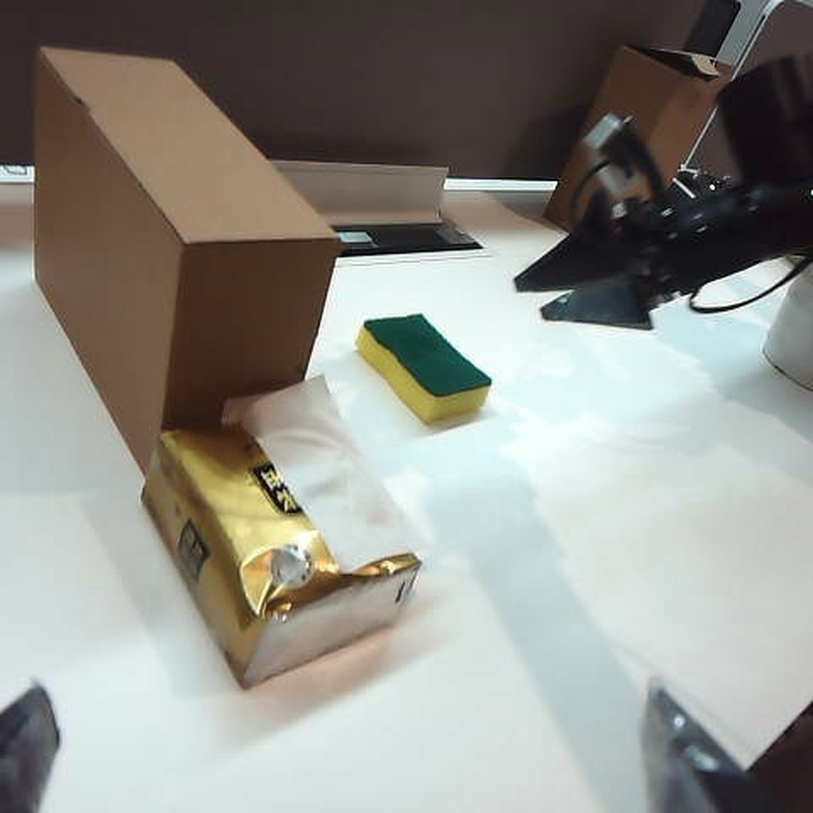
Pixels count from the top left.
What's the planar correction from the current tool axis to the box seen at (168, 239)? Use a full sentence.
The sideways and vertical offset from the gripper's axis to the box seen at (168, 239) is 118 mm to the left and 31 mm down.
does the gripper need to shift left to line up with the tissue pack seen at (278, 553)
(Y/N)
Y
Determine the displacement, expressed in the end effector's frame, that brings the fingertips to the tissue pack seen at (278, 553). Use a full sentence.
The TCP reaches the tissue pack seen at (278, 553) after a tool-frame translation of 64 mm to the left, 170 mm down and 236 mm forward.
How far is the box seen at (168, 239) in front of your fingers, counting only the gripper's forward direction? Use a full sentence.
The box seen at (168, 239) lies ahead of the gripper tips, along the gripper axis, by 305 mm.
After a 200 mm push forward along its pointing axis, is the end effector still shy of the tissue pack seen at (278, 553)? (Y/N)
Y
